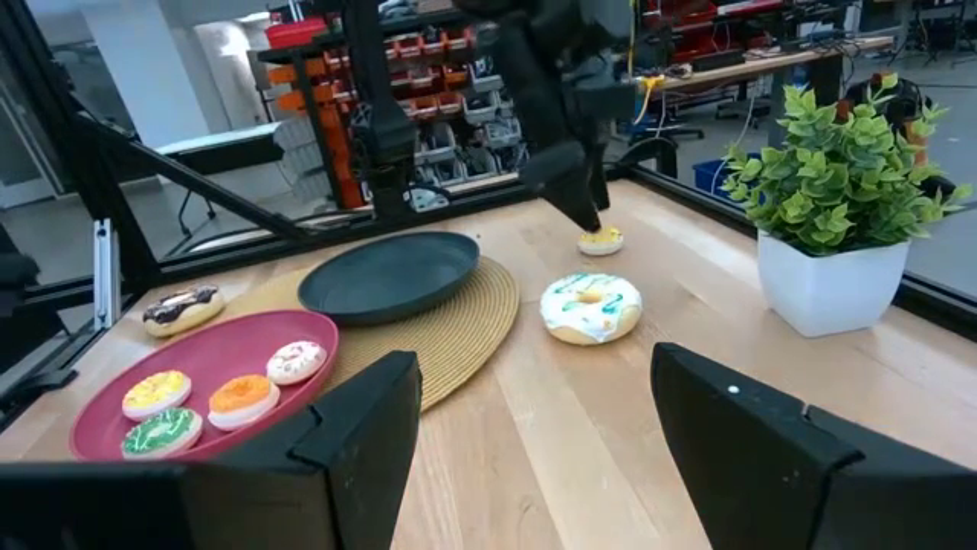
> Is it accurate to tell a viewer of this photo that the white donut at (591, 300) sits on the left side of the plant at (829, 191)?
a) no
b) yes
b)
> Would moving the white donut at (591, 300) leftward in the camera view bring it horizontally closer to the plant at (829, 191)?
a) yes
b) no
b)
